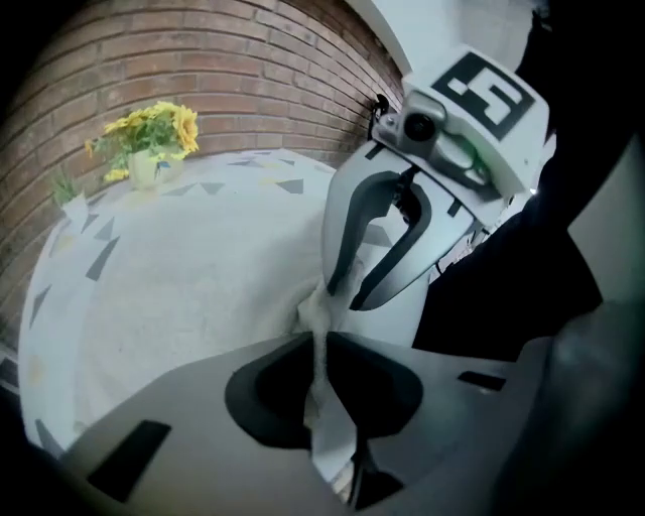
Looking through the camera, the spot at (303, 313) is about 118 millimetres away.
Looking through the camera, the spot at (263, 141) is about 440 millimetres away.
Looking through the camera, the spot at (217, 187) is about 234 millimetres away.
